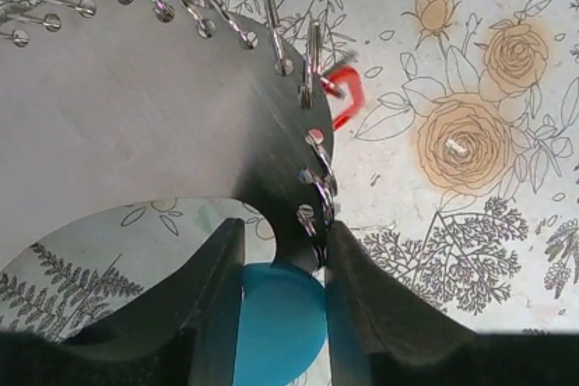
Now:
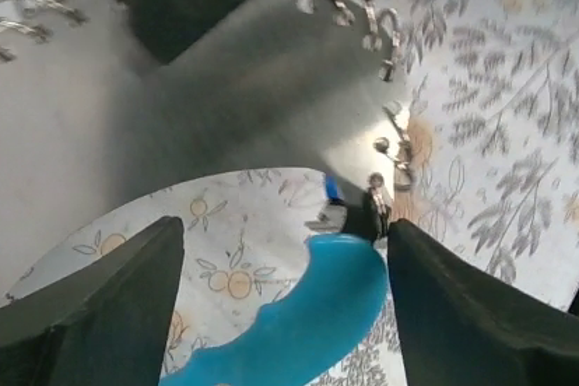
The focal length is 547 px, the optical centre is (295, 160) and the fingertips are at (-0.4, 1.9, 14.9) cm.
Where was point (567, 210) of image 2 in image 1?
out of view
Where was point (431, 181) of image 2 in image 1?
[538, 109]
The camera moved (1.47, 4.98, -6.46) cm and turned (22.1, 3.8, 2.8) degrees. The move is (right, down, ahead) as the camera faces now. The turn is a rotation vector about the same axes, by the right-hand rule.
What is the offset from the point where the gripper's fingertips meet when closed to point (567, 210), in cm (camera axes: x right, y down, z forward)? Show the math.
Same point in image 1: out of view, so can't triangulate
Estimated depth ~ 28.8 cm
Right of the camera = (x - centre x) * depth / focal length = (567 - 295) * 28.8 / 547 = 14.3 cm
Down from the camera = (y - centre y) * depth / focal length = (210 - 160) * 28.8 / 547 = 2.6 cm
From the fingertips = (right, down, depth) - fingertips = (14.3, 2.6, 28.8) - (-0.4, 1.9, 14.9) = (14.7, 0.7, 13.9) cm
Between the fingers? no
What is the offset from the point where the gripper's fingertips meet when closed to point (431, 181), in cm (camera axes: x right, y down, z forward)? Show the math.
Same point in image 1: (538, 109)
Lens distortion: small
Without the rotation = (538, 109) rotated by (-22.1, -3.8, -2.8) degrees = (506, 312)
Parallax in y = 312 - 181 = 131 px
Pixels from centre = 312 - 160 = 152 px
Depth = (focal length * move down - pixels from centre * move ahead) / parallax = (547 * 4.98 - 152 * (-6.46)) / 131 = (2724.06 - (-981.92)) / 131 = 3705.98 / 131 = 28.3 cm
Right of the camera = (x - centre x) * depth / focal length = (431 - 295) * 28.3 / 547 = 7.0 cm
Down from the camera = (y - centre y) * depth / focal length = (181 - 160) * 28.3 / 547 = 1.1 cm
From the fingertips = (right, down, depth) - fingertips = (7.0, 1.1, 28.3) - (-0.4, 1.9, 14.9) = (7.4, -0.8, 13.4) cm
Between the fingers? no
